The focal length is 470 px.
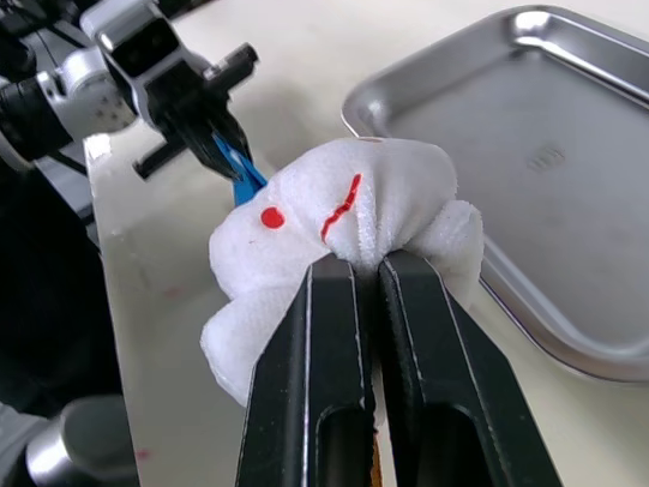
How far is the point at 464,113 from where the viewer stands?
37.3 centimetres

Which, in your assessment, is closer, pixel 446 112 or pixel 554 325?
pixel 554 325

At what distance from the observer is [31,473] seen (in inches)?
15.61

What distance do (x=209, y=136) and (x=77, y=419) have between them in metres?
0.29

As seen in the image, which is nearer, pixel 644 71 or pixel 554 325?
pixel 554 325

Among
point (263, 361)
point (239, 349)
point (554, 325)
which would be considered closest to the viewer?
point (263, 361)

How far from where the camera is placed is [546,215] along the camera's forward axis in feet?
0.96

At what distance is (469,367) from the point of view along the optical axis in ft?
0.21

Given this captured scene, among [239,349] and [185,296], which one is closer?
[239,349]

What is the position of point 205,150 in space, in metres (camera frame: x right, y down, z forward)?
(-0.077, -0.060, 0.302)

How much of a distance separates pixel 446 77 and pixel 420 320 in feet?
1.24

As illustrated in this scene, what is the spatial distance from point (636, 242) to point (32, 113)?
16.91 inches

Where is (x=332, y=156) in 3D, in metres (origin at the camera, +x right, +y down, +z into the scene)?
(0.002, -0.019, 0.106)

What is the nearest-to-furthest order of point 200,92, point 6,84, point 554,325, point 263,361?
1. point 263,361
2. point 554,325
3. point 200,92
4. point 6,84

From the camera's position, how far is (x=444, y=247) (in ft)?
0.32

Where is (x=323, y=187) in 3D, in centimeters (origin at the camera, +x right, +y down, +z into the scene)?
(0.0, -1.2, 10.1)

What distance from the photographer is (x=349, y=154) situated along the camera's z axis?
104 millimetres

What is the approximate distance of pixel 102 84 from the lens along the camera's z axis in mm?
359

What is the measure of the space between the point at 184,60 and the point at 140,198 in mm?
173

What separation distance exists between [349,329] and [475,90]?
1.216 feet

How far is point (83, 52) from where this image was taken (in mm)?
365

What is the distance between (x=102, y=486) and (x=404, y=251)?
1.377ft

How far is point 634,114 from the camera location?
32.5 cm
